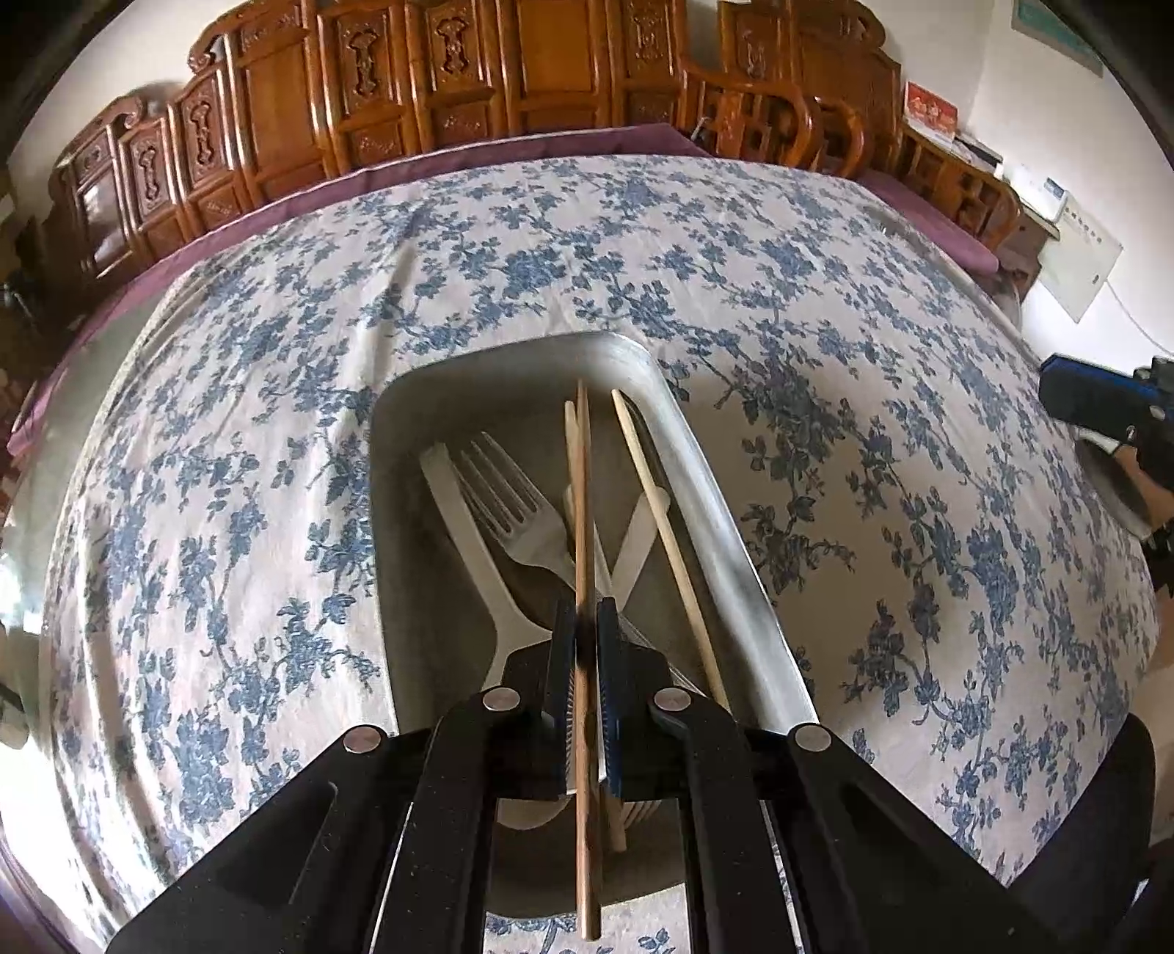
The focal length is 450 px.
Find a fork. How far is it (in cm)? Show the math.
Position in the image: (511, 508)
Endpoints: (494, 537), (543, 495)
Span in pixels = sqrt((543 - 494)**2 + (537 - 495)**2) = 65 px
Real span ~ 2.7 cm
Distance from the camera = focal length * real span / span in pixels = 450 * 2.7 / 65 = 18.7 cm
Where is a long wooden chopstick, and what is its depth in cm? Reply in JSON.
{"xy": [703, 641], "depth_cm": 17.1}
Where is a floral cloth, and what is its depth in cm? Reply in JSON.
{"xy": [960, 594], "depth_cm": 18.6}
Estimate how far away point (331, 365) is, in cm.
26.0
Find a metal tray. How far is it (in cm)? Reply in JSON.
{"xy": [511, 392], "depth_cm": 20.5}
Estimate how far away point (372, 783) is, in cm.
5.5
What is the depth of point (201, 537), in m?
0.196
